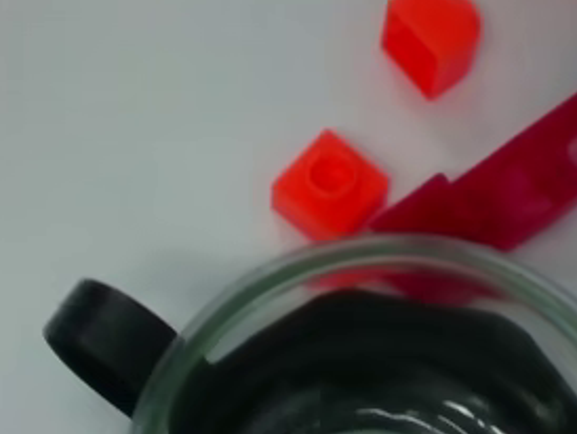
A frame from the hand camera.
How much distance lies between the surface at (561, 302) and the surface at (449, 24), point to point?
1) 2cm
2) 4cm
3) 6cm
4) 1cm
3
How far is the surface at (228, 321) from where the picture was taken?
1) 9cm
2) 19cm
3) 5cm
2
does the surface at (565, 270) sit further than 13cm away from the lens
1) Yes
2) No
1
